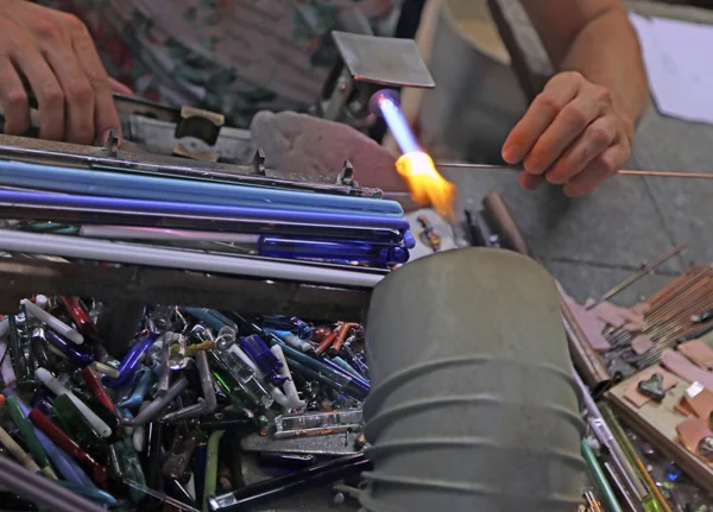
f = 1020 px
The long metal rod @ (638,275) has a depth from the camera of 76.9 centimetres.
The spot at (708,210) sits 87.3 centimetres from the camera.
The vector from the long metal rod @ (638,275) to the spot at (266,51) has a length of 32.5 centimetres.
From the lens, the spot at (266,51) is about 66.2 centimetres away.
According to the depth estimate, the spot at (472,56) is 91.0 centimetres from the camera.
